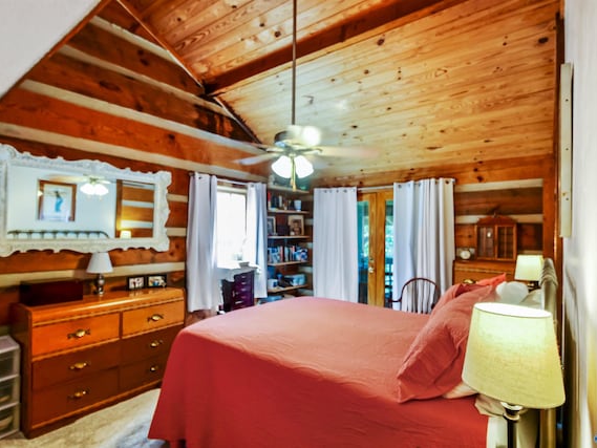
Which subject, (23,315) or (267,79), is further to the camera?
(267,79)

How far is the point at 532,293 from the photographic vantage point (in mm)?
1918

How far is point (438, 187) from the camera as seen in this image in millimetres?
4116

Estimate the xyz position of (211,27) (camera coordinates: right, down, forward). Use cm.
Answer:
(-84, -190, 325)

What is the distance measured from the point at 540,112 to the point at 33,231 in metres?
4.63

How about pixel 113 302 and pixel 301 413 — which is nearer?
pixel 301 413

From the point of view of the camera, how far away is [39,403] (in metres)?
2.45

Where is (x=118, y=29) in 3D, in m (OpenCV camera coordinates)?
(-1.79, -1.92, 3.34)

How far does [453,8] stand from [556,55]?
0.80m

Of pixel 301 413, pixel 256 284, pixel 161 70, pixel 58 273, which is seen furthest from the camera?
pixel 256 284

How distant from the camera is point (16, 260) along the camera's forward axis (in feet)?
8.94

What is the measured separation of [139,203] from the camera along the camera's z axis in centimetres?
349

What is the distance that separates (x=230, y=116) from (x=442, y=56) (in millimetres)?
2666

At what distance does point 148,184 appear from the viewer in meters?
3.55

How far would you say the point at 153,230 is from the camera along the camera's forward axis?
142 inches

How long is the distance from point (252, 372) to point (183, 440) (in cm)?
85

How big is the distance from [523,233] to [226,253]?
3.52 meters

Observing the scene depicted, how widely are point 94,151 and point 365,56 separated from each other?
8.81 feet

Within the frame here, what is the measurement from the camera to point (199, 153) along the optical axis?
4.05m

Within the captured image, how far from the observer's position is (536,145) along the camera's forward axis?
11.4 feet

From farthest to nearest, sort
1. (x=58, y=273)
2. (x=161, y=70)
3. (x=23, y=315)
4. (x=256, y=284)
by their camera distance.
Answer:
(x=256, y=284)
(x=161, y=70)
(x=58, y=273)
(x=23, y=315)

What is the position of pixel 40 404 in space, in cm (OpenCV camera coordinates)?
(-188, 131, 245)

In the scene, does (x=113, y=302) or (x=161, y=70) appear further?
(x=161, y=70)
